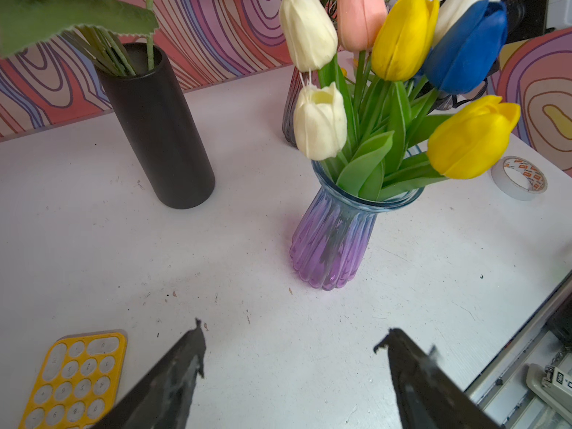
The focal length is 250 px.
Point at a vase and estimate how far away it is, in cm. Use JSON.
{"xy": [146, 97], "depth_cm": 26.1}
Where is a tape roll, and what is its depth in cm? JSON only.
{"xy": [522, 193], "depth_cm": 47.8}
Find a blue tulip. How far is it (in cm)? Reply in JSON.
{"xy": [458, 63], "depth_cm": 13.4}
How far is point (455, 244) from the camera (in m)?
0.424
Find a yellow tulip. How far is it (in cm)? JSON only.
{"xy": [468, 142], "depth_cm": 12.8}
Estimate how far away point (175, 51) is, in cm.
53.4
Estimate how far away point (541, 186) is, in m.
0.488
